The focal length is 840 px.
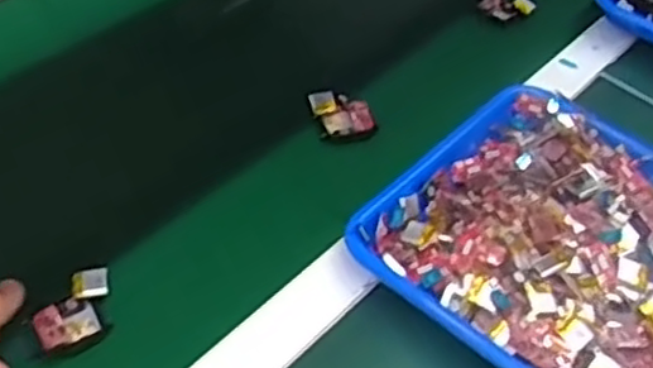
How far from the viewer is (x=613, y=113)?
760 mm

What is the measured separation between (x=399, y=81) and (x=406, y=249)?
0.39 metres

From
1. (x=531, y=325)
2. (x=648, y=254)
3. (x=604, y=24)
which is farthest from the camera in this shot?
(x=604, y=24)

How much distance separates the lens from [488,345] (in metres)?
0.52

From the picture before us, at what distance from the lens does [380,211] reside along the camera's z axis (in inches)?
22.88

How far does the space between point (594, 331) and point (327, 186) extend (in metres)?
0.22

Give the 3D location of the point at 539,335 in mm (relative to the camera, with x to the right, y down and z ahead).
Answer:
(129, 91, 521)

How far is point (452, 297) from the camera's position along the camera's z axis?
0.55m

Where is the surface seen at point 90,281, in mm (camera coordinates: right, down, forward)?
(-149, 61, 535)

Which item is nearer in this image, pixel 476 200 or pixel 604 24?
pixel 476 200

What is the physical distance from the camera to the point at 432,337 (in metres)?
0.53

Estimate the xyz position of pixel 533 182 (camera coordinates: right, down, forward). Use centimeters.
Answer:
(15.2, -0.2, 62.7)

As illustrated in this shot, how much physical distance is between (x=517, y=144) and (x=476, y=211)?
9.2cm

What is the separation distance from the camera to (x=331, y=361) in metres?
0.52

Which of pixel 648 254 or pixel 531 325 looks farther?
pixel 648 254

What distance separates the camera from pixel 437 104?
916 millimetres

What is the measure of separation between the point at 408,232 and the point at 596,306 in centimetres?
13.0

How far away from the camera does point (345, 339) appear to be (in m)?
0.53

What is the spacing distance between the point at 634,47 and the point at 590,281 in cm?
30.3

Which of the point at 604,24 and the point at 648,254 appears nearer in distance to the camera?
the point at 648,254

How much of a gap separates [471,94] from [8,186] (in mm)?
499

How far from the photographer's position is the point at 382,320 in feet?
1.77

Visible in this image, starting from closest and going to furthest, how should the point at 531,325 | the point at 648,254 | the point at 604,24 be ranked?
the point at 531,325, the point at 648,254, the point at 604,24
